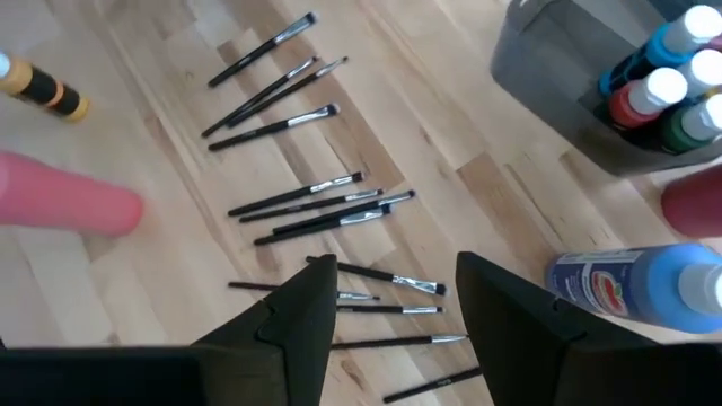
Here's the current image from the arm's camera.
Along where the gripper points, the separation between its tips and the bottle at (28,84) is 9.4 inches.
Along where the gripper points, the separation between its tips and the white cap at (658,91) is 6.7 inches.
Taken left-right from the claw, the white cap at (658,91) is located 7.6 inches right.
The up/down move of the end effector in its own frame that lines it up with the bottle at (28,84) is 1.7 inches up.
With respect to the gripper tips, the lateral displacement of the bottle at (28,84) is 12.3 inches left.
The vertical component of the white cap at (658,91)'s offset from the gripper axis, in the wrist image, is 1.6 inches up.
